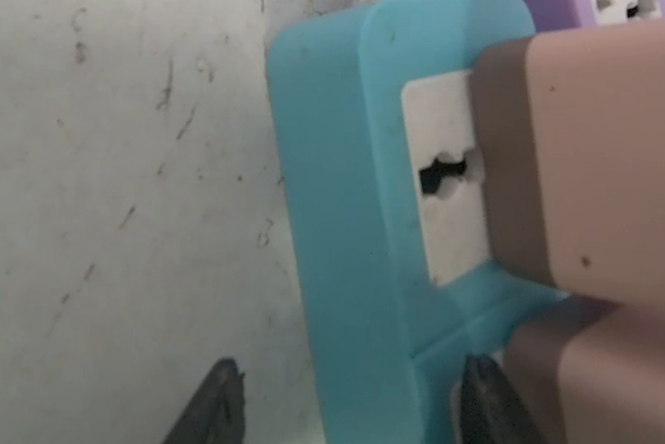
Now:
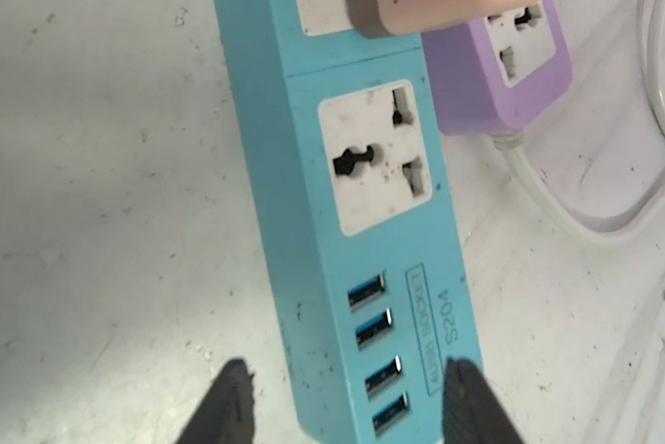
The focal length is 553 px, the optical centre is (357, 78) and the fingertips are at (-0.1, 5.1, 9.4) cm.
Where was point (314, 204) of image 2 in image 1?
out of view
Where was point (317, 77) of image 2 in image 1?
[445, 346]
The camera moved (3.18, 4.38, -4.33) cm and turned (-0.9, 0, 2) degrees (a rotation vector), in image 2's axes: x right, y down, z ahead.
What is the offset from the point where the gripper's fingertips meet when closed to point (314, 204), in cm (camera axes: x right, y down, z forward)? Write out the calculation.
Match in image 1: out of view, so can't triangulate
Estimated depth ≈ 13.9 cm
Right of the camera ≈ -1.1 cm
Down from the camera ≈ 3.0 cm
Offset = (right, down, depth) - fingertips = (-1.1, 3.0, 13.9) - (-0.1, 5.1, 9.4) = (-1.0, -2.1, 4.5) cm
Between the fingers? no
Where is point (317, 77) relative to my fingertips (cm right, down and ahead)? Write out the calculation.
Match in image 1: (445, 346)
Lens distortion: small
With the camera's turn undone = (445, 346) rotated by (0.9, 0, -2) degrees = (453, 332)
Shift in y = 332 - 77 = 255 px
Pixels from centre = 332 - 78 = 254 px
Depth = (focal length * move down - pixels from centre * move ahead) / shift = (553 * 4.38 - 254 * (-4.33)) / 255 = (2422.14 - (-1099.82)) / 255 = 3521.96 / 255 = 13.8 cm
Right of the camera = (x - centre x) * depth / focal length = (317 - 357) * 13.8 / 553 = -1.0 cm
Down from the camera = (y - centre y) * depth / focal length = (77 - 78) * 13.8 / 553 = 0.0 cm
Offset = (right, down, depth) - fingertips = (-1.0, 0.0, 13.8) - (-0.1, 5.1, 9.4) = (-0.9, -5.1, 4.4) cm
Between the fingers? no
